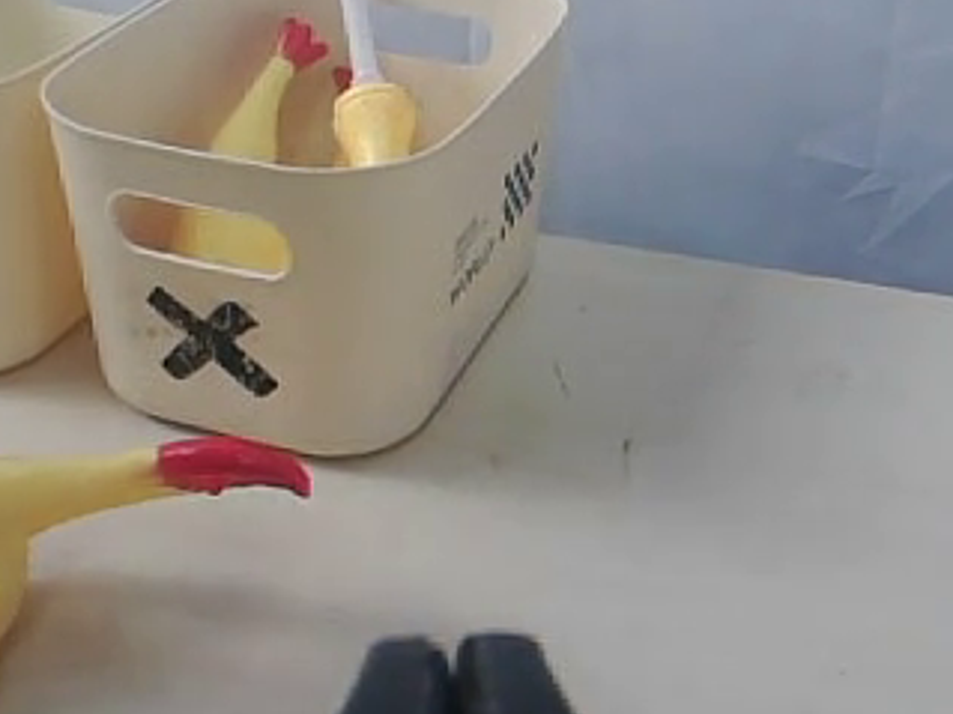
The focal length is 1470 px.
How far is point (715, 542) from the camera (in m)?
0.59
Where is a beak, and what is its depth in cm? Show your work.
Location: (201, 464)
Edge pixels: (156, 464), (305, 468)
Span in the image = √((305 - 156)² + (468 - 464)²) = 149 px
Actual span ≈ 5.3 cm
Distance = focal length · actual span / span in the image = 1470 · 5.3 / 149 = 52.3 cm
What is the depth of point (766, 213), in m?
0.91
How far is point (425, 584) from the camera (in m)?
0.57
